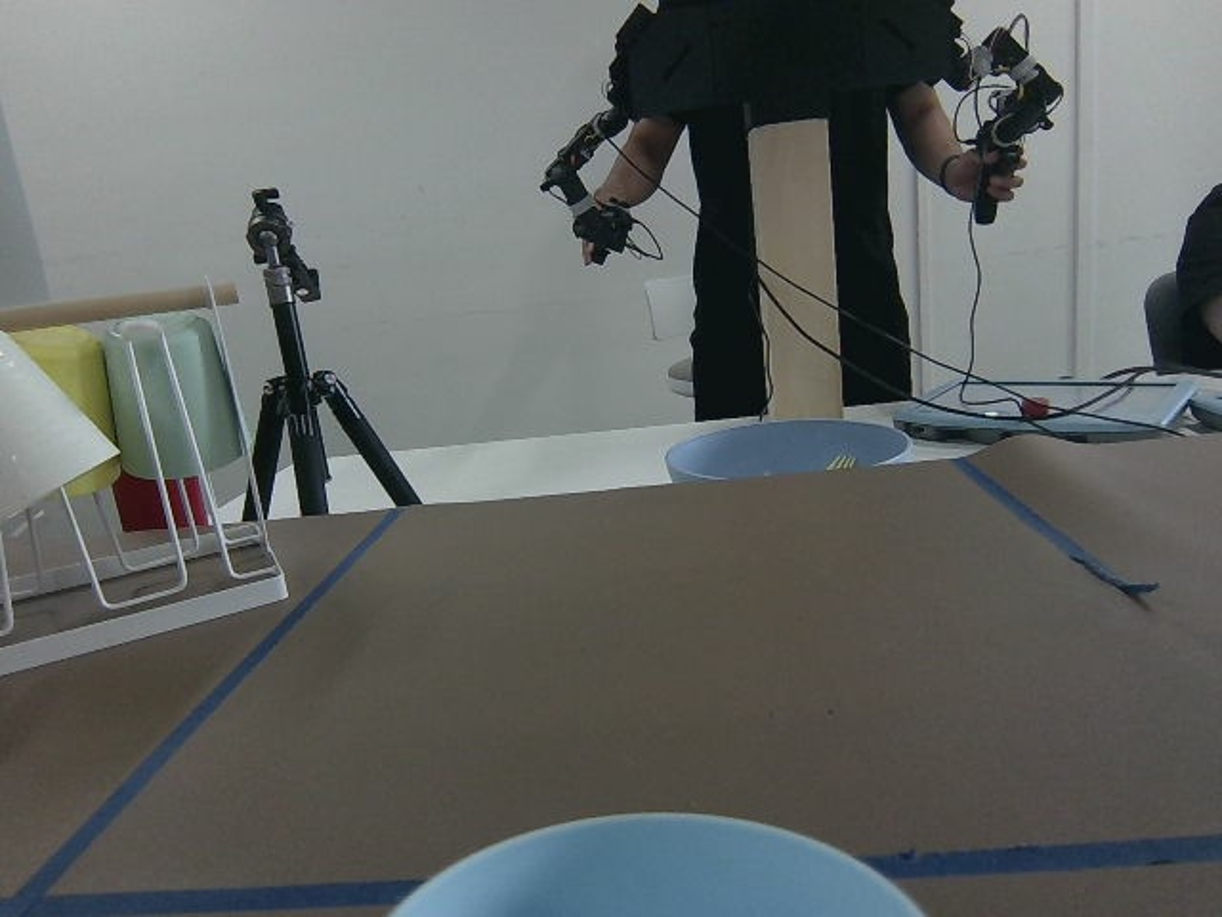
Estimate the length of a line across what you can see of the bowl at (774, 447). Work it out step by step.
Real size ≈ 19.7 cm
Edges: (666, 458), (905, 435)
Size in pixels = √((905 − 666)² + (458 − 435)²) = 240 px
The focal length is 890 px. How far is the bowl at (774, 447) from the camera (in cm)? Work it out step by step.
Depth = focal length × real size / size in pixels = 890 × 19.7 / 240 = 73.1 cm
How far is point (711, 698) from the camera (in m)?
0.342
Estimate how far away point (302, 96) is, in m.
2.299
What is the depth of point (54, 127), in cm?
231.4
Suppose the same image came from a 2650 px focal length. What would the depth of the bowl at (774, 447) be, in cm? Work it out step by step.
Depth = focal length × real size / size in pixels = 2650 × 19.7 / 240 = 217.5 cm
